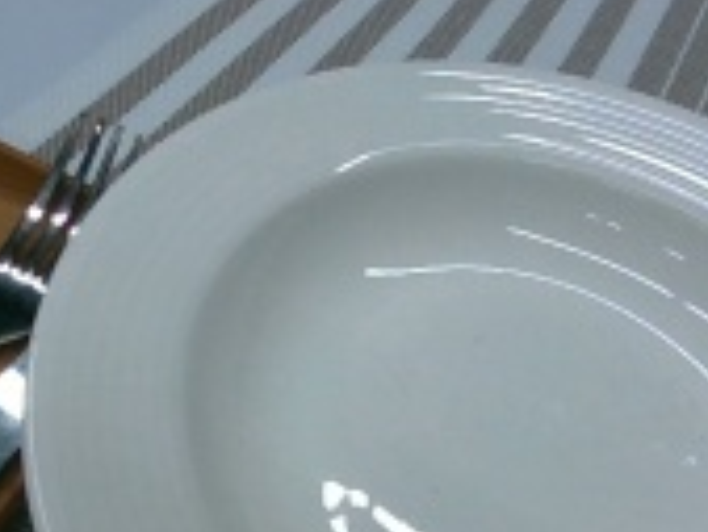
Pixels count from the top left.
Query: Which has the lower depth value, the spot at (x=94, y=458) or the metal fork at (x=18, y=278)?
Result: The spot at (x=94, y=458)
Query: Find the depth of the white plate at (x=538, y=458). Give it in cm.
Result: 20.6 cm
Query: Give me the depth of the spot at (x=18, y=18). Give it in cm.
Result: 29.7 cm
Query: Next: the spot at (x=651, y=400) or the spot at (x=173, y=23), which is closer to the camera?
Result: The spot at (x=651, y=400)
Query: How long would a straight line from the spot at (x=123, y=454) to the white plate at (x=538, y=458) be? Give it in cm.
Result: 9.5 cm
